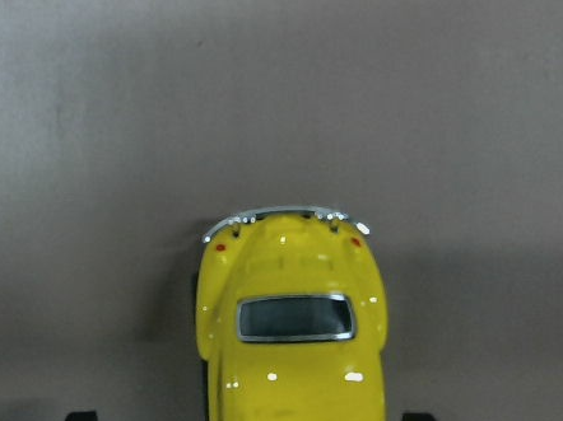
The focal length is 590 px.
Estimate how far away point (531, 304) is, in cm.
16.3
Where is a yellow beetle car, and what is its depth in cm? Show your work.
Location: (291, 295)
Edges: (207, 368), (380, 366)
Size in the image = √((380 - 207)² + (368 - 366)²) = 173 px
Actual size ≈ 4.0 cm
Depth = focal length · actual size / size in the image = 590 · 4.0 / 173 = 13.6 cm
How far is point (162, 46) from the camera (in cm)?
16.2
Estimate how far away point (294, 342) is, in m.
0.132
